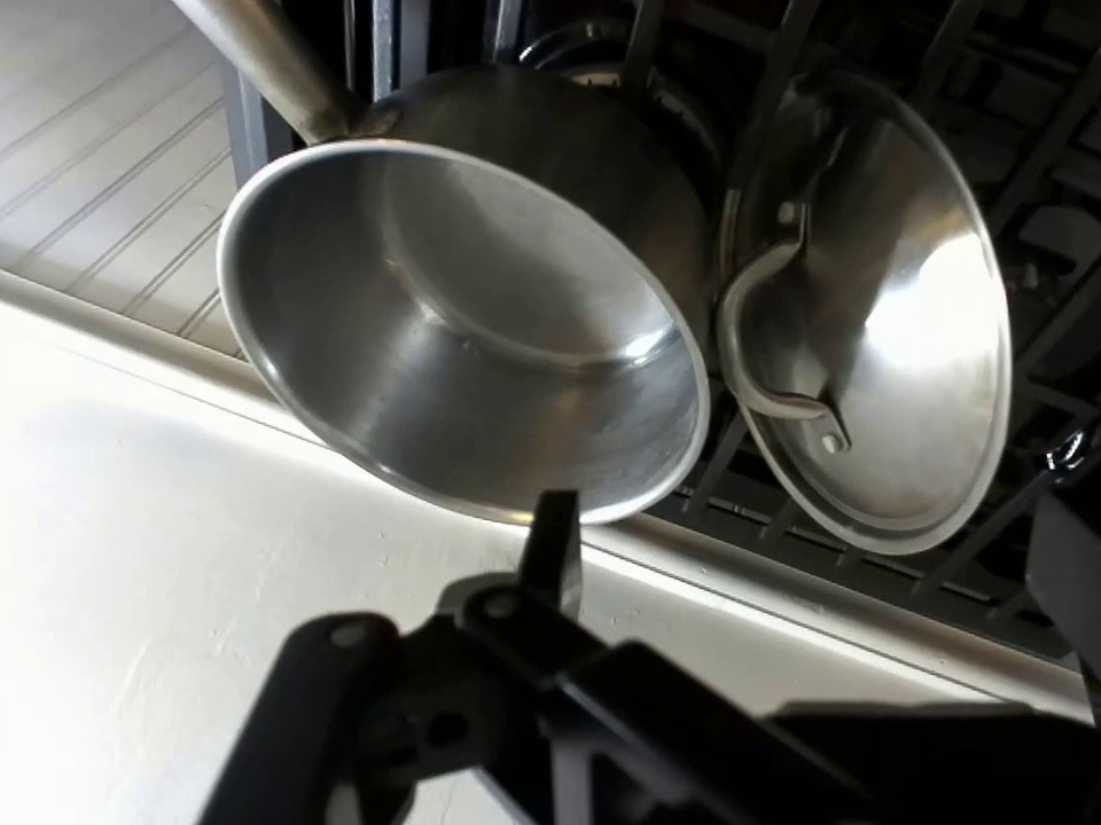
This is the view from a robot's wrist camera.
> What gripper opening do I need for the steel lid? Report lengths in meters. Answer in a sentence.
For the steel lid, the width is 0.107 meters.
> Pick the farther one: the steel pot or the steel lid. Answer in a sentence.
Of the steel pot and the steel lid, the one with the larger depth is the steel pot.
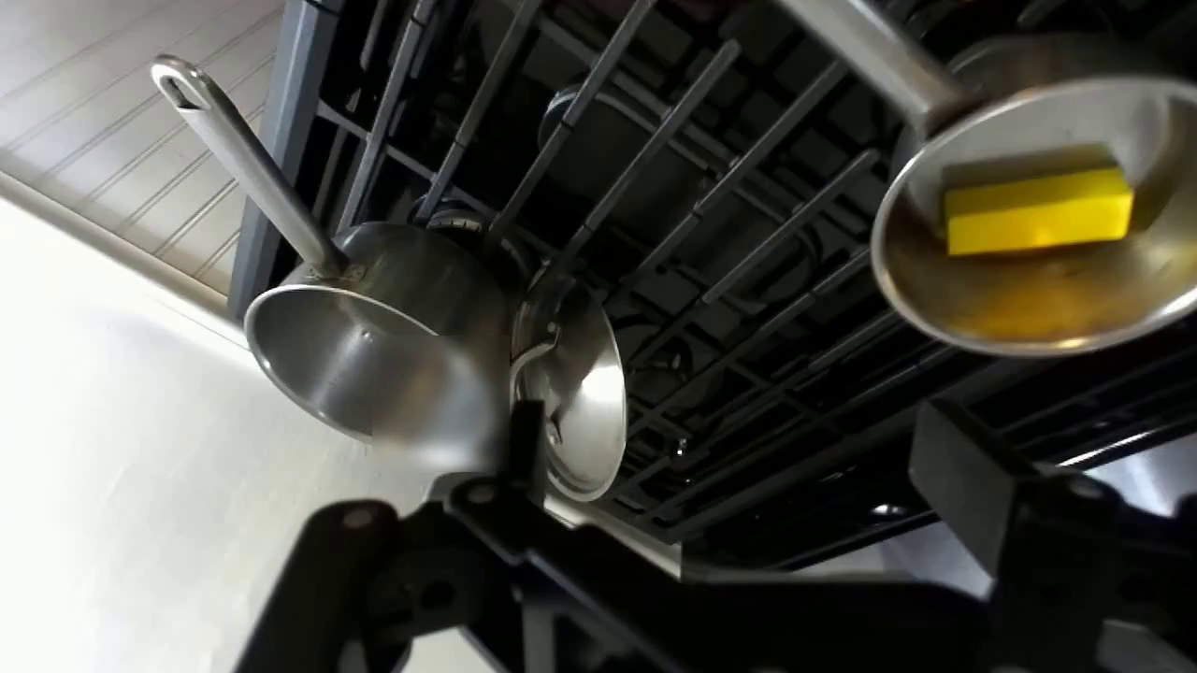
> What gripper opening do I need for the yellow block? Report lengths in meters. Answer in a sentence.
For the yellow block, the width is 0.038 meters.
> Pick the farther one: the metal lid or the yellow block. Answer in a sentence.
Of the metal lid and the yellow block, the one with the larger depth is the metal lid.
